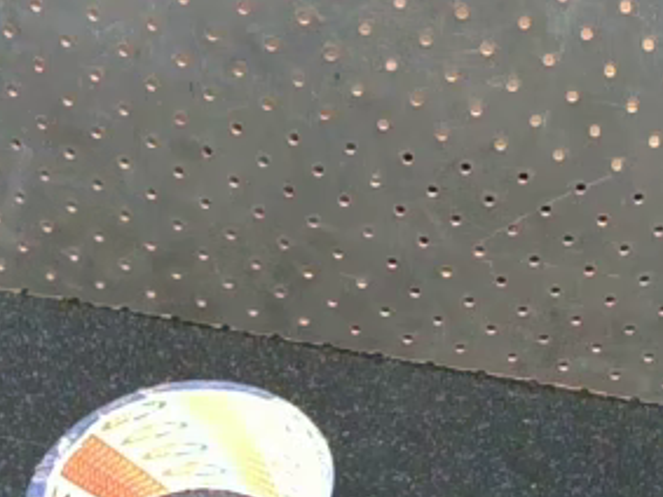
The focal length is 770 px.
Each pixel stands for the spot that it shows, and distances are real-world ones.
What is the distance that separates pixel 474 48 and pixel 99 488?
0.709ft

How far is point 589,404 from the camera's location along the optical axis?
0.358 m

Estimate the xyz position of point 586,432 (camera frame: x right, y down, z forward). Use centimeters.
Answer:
(11.9, 8.5, 34.1)

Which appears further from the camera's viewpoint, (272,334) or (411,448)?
(272,334)

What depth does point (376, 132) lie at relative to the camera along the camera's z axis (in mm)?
335

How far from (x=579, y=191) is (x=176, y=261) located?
19.5 centimetres

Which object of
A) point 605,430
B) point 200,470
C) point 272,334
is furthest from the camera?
point 272,334

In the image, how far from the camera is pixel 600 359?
13.97 inches

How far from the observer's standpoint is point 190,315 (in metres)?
0.398

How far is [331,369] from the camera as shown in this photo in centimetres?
37.2

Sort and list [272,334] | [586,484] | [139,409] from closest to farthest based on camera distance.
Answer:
1. [139,409]
2. [586,484]
3. [272,334]

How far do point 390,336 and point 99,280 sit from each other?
0.149 meters

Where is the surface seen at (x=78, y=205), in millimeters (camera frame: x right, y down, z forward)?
(-119, -20, 386)

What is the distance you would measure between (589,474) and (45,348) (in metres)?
0.254

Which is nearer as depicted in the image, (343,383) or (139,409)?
(139,409)

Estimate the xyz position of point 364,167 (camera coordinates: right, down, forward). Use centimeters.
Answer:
(1.6, -3.6, 34.3)

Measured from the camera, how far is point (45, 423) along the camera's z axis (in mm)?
329

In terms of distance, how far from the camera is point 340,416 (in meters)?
0.343

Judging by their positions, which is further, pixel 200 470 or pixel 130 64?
pixel 130 64

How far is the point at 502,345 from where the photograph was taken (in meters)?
0.364

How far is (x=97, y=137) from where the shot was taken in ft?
1.208

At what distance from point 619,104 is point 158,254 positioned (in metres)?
0.226

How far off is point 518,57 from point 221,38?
125mm
